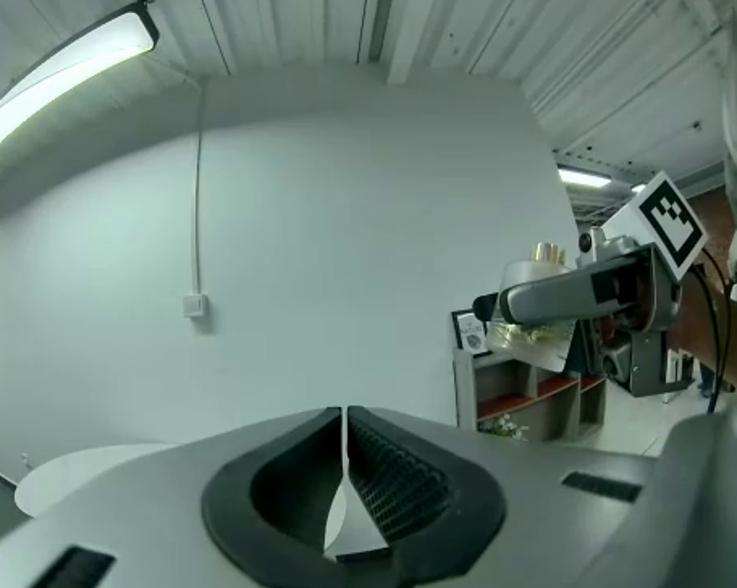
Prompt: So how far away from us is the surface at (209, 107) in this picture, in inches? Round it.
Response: Approximately 35 in.

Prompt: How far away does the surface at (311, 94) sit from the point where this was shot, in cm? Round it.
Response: Roughly 98 cm.

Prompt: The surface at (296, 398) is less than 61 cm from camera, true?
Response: no

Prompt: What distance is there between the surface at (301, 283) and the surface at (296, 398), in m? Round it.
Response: Just about 0.44 m.

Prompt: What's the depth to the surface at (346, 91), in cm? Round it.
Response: Close to 101 cm.

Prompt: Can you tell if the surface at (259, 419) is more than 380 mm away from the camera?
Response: yes

